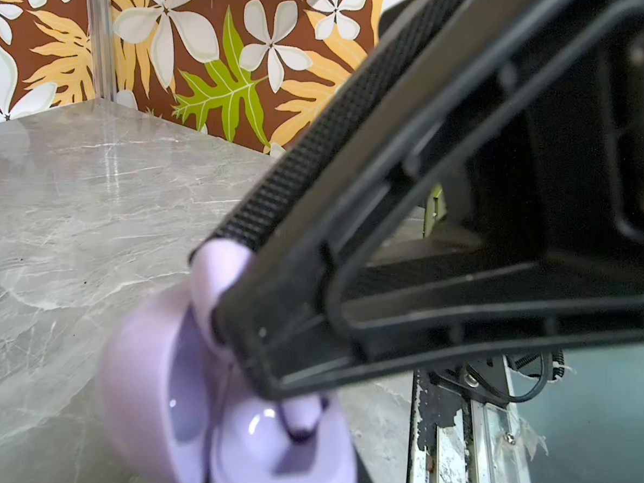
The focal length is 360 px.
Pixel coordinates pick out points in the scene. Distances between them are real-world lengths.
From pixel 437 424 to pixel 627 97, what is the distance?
0.323m

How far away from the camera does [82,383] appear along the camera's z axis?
0.268 meters

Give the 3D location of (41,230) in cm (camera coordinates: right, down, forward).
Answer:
(-32.0, -1.1, 37.8)

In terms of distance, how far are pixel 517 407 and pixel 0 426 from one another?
418 mm

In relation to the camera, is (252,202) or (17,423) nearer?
(252,202)

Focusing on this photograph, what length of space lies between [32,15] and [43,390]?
0.651 meters

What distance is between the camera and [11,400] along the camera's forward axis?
0.243m

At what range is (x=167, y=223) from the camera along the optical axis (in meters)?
0.448

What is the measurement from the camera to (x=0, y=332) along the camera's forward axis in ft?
0.909

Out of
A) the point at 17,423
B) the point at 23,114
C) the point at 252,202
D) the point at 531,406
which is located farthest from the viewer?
the point at 23,114

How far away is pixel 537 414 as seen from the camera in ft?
1.208

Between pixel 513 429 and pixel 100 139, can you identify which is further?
pixel 100 139

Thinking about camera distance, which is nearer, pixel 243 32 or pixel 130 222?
pixel 130 222

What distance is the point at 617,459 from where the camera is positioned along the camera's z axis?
352 mm

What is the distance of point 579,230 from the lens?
68 millimetres

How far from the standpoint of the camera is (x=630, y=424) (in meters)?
0.389

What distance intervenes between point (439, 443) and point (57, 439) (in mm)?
287

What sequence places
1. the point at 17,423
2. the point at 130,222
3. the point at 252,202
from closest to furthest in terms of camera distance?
the point at 252,202
the point at 17,423
the point at 130,222

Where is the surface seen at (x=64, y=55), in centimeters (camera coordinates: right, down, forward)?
(-51.7, -35.1, 65.7)

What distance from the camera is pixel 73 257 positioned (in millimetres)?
361

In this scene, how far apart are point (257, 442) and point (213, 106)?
76.7cm

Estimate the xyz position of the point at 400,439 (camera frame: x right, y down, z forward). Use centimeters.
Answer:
(5.9, 14.7, 31.2)

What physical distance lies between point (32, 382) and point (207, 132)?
0.607 metres
